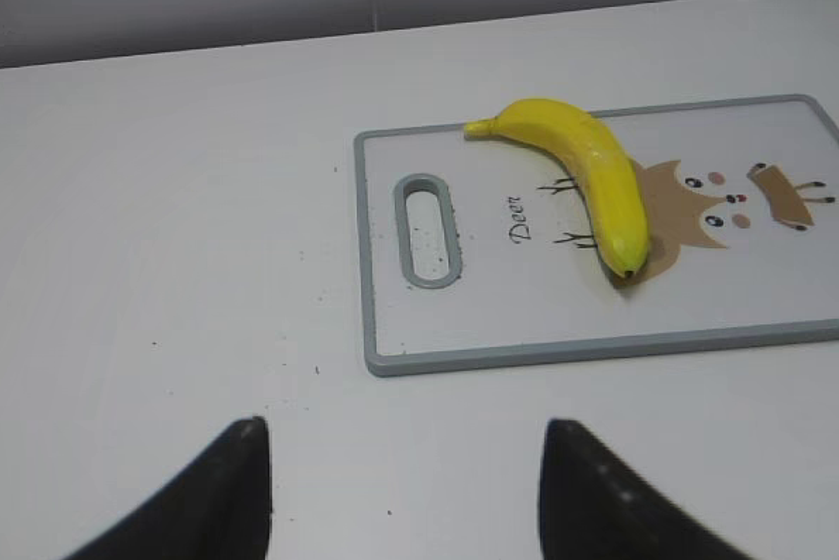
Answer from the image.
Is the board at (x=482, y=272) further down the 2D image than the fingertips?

No.

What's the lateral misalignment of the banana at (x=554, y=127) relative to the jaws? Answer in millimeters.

Right 111 mm.

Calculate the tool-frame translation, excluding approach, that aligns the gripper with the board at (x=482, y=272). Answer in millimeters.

Right 55 mm and down 74 mm.

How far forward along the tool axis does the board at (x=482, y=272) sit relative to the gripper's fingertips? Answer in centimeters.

32.0 cm.

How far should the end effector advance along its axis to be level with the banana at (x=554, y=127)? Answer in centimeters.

39.9 cm.

